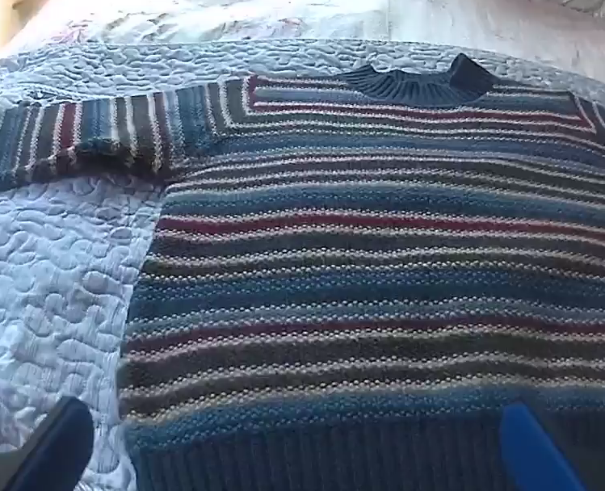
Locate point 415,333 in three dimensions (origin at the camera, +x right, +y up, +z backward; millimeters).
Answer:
(78, -60, -332)

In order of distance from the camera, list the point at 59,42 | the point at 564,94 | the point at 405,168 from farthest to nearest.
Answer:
1. the point at 59,42
2. the point at 564,94
3. the point at 405,168

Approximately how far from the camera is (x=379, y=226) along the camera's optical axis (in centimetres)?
40.8

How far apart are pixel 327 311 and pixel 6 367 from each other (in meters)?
0.24

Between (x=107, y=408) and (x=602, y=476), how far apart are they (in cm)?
31.1

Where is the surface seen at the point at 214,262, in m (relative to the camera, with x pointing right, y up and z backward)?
(-0.069, -0.013, -0.386)

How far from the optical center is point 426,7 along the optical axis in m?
0.81

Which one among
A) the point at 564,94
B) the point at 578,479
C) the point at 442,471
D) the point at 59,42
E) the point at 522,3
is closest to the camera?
the point at 578,479

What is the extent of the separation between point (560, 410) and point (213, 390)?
0.23 meters

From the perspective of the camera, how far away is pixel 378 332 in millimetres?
330

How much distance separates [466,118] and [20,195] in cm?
49.3

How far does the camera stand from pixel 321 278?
0.36 meters

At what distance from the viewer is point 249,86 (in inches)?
23.58

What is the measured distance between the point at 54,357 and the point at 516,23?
935 millimetres

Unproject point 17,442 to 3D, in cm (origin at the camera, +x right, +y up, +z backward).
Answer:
(-19.3, -13.1, -27.7)

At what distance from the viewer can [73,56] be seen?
26.78 inches

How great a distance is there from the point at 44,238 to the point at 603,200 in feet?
1.77

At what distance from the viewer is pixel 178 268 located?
38.0 cm

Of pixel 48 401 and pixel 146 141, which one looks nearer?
pixel 48 401

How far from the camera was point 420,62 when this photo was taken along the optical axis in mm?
653

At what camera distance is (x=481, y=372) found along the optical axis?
0.987 feet

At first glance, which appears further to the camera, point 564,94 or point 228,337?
point 564,94

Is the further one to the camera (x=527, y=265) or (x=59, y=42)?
(x=59, y=42)
